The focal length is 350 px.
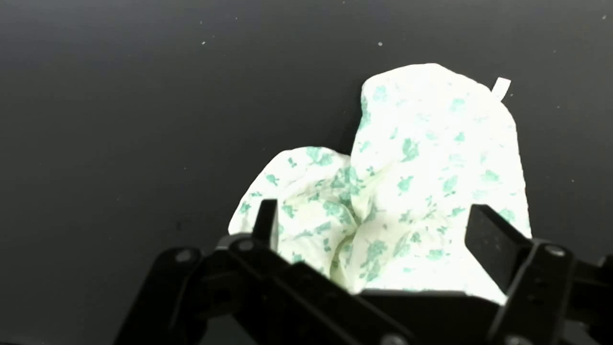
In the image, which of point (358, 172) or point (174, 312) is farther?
point (358, 172)

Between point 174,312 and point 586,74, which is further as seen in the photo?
point 586,74

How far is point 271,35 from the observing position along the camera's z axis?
9.43 inches

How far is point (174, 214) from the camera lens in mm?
293

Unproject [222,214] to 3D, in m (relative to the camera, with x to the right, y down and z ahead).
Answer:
(-0.071, 0.034, 0.292)

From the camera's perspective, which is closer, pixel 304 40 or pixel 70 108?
pixel 304 40

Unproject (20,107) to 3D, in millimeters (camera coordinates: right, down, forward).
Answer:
(-216, -51, 264)

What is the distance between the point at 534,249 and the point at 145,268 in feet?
0.99

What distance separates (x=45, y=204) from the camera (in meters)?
0.29

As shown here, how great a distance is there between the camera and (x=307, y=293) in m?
0.09

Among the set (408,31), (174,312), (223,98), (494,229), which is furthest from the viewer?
(223,98)

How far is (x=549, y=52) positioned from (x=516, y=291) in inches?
8.56

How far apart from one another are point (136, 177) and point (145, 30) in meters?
0.11

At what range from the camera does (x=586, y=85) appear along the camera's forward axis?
24.5 cm

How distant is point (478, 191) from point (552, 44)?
110mm

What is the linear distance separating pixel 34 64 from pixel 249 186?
0.18 metres

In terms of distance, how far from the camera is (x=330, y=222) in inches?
10.48

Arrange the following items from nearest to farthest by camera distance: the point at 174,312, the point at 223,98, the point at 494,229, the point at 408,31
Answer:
the point at 174,312 < the point at 494,229 < the point at 408,31 < the point at 223,98

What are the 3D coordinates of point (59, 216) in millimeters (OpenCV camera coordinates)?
(-211, 36, 298)

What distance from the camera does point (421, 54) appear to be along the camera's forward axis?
0.24m

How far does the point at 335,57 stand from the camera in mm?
243

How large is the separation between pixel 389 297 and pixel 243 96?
197 mm

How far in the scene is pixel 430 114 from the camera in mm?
239
